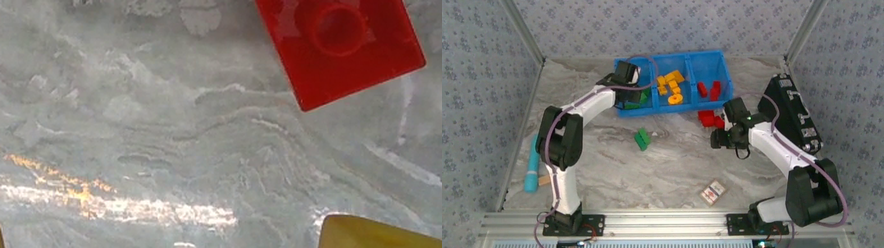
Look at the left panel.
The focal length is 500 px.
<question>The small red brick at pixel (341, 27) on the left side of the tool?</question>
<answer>No</answer>
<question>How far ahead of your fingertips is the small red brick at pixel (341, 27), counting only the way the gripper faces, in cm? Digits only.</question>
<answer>4.4</answer>
